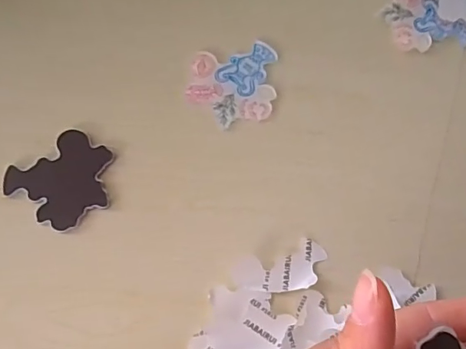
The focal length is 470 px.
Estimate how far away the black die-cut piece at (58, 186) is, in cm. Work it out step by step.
Endpoints: (3, 194), (90, 140)
Actual size ≈ 6.6 cm
Size in pixels = √((90 − 3)² + (194 − 140)²) = 102 px
Depth = focal length × actual size ÷ size in pixels = 470 × 6.6 ÷ 102 = 30.4 cm
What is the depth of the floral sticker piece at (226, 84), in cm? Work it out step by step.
Endpoints: (185, 93), (277, 93)
Actual size ≈ 6.4 cm
Size in pixels = 277 − 185 = 92 px
Depth = focal length × actual size ÷ size in pixels = 470 × 6.4 ÷ 92 = 32.7 cm
